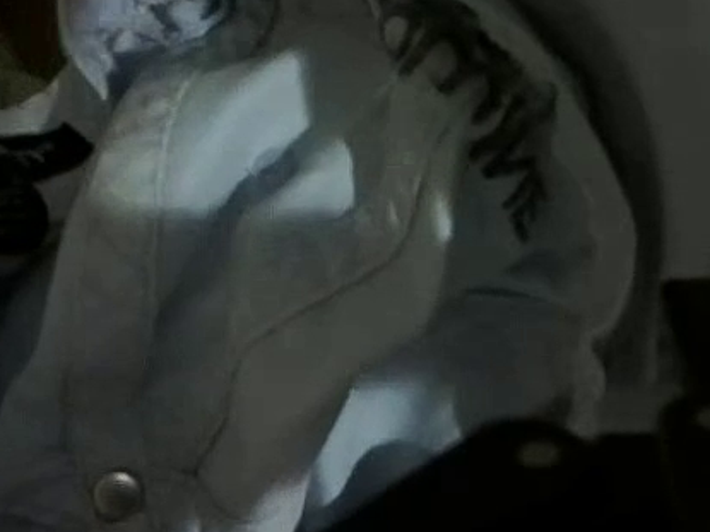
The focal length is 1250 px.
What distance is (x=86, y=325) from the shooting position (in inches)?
8.29

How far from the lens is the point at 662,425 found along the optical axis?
0.126 m

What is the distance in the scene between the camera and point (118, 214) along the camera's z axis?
0.683 ft

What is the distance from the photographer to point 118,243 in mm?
209

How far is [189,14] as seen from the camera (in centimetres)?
21.0

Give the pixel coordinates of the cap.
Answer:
(259, 255)
